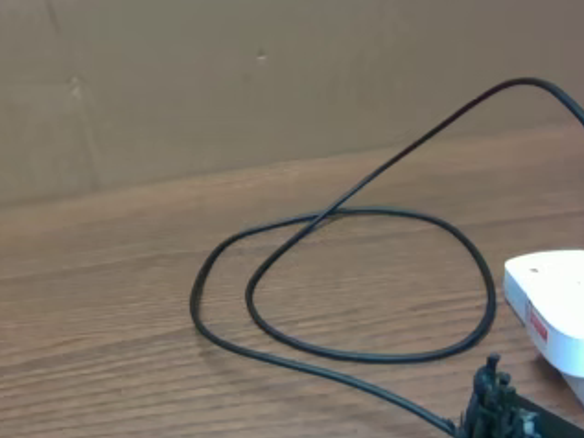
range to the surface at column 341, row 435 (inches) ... 12.7
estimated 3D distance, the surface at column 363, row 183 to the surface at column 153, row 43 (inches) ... 9.6
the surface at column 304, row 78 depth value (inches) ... 23.8
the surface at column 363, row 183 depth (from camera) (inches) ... 22.0
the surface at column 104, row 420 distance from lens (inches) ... 13.4
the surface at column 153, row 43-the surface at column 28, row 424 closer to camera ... surface at column 28, row 424
